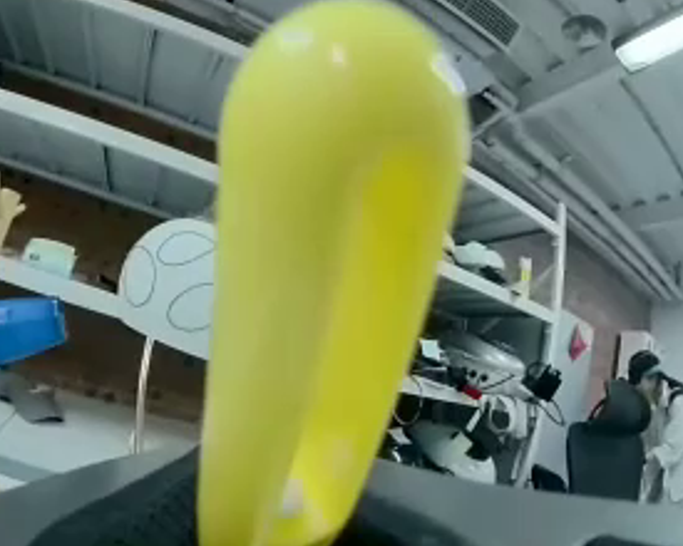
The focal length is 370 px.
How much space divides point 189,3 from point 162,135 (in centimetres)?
78.2

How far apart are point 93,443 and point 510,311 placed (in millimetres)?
1750

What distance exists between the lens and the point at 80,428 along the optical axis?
0.906 meters

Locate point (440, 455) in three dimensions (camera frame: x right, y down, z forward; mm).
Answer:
(423, 725, 1486)

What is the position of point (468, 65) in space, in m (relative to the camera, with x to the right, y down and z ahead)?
(0.707, -1.057, 1.858)

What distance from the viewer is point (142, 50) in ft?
3.446

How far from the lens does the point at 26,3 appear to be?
0.782 meters

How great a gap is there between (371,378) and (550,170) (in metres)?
2.948

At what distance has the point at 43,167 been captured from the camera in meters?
1.146

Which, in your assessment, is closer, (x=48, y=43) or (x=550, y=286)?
(x=48, y=43)

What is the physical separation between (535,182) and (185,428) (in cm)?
271.2

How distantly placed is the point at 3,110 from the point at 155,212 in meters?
0.778

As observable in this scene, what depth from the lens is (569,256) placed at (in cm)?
326.3

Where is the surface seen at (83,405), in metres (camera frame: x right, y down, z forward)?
(-0.902, 0.507, 1.106)

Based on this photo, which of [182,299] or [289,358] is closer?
[289,358]

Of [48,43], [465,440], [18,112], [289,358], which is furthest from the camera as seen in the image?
[465,440]

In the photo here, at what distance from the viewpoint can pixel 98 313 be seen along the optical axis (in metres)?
1.295

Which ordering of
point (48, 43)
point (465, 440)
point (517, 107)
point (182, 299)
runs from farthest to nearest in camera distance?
point (517, 107) → point (465, 440) → point (48, 43) → point (182, 299)

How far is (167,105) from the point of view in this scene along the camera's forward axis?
55.24 inches

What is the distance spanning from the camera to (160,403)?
1409 mm

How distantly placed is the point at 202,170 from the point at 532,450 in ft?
5.944

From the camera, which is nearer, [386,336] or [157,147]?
[386,336]

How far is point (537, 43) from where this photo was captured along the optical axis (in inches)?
78.08
